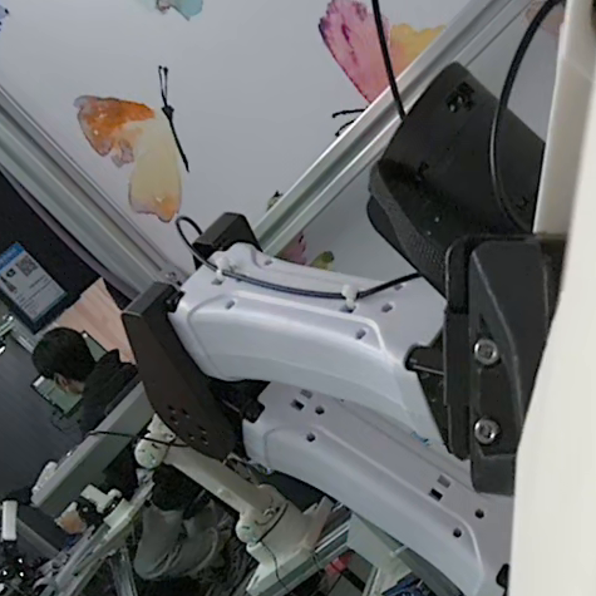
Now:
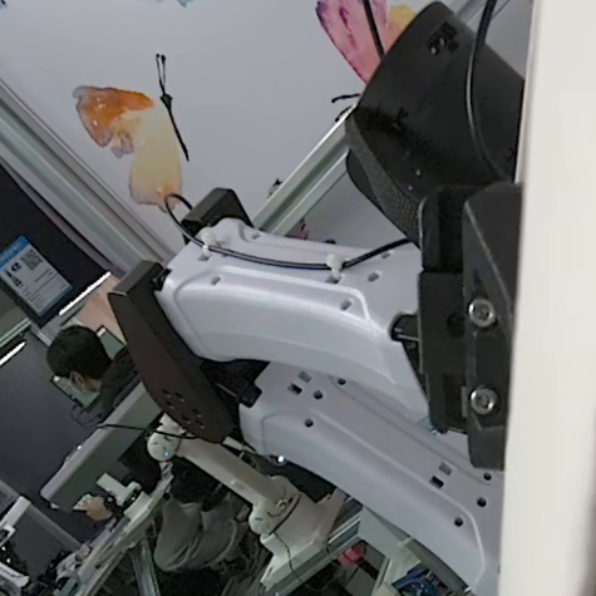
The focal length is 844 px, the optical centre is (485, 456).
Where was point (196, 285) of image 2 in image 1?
[210, 309]
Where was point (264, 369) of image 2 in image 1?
[267, 387]
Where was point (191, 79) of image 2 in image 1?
[193, 91]
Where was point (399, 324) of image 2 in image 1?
[414, 355]
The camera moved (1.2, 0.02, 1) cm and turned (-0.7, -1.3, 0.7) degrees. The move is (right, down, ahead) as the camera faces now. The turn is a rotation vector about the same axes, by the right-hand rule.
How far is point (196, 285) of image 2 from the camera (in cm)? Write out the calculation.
Match in image 1: (210, 309)
Lens distortion: small, but non-square pixels can throw off triangulation
Depth ~ 42.0 cm
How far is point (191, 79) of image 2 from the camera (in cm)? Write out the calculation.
Match in image 1: (193, 91)
Lens distortion: small, but non-square pixels can throw off triangulation
Depth ~ 70.7 cm
